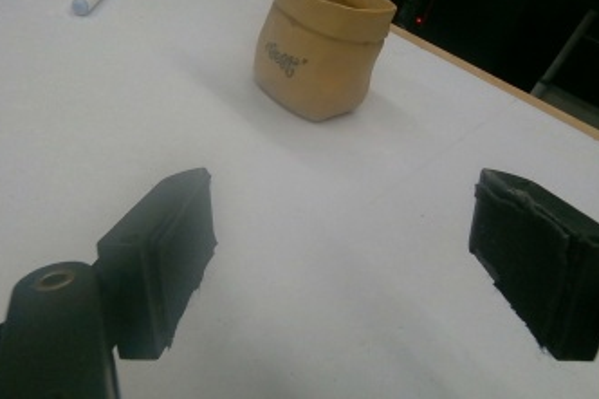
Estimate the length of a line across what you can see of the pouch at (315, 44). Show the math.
Real size ≈ 7.7 cm
Opposite edges: (262, 27), (373, 64)
Size in pixels = √((373 − 262)² + (64 − 27)²) = 117 px
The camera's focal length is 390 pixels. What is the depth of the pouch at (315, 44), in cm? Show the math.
Depth = focal length × real size ÷ size in pixels = 390 × 7.7 ÷ 117 = 25.7 cm
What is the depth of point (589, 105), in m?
1.429
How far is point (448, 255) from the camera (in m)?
0.200
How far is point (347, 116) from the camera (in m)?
0.284
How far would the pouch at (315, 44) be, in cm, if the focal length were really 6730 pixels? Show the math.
Depth = focal length × real size ÷ size in pixels = 6730 × 7.7 ÷ 117 = 442.9 cm
